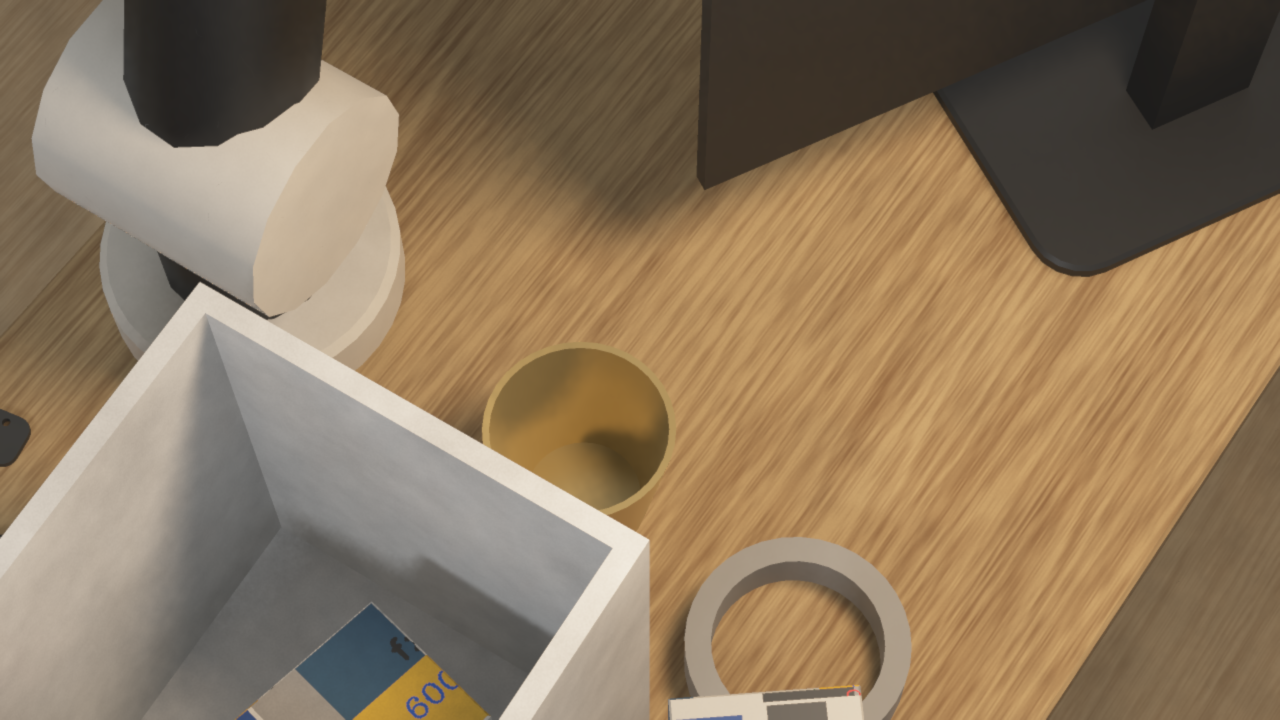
> How far is the surface at (x=196, y=647) from me, looking through this camera? [inches]
The surface at (x=196, y=647) sits about 44.1in away.
> How far from the cup near (x=586, y=425) is the surface at (x=1186, y=213)? [inches]
About 12.1in, straight-line.
> Is the surface at (x=610, y=419) nearer than 70in to the camera or not? Write 1 for yes and 0 for no.
1
> Would you say the cup near (x=586, y=425) sits under 30in away from the camera? Write 1 for yes and 0 for no.
0
